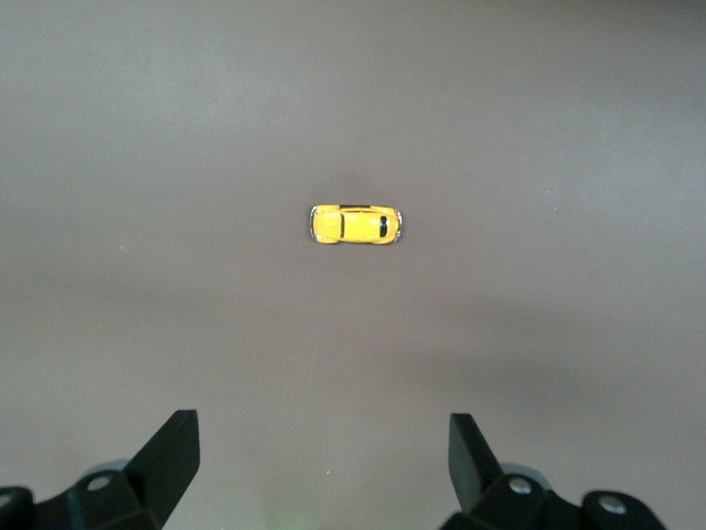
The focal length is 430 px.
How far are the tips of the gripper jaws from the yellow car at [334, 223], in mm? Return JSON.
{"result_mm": 364}
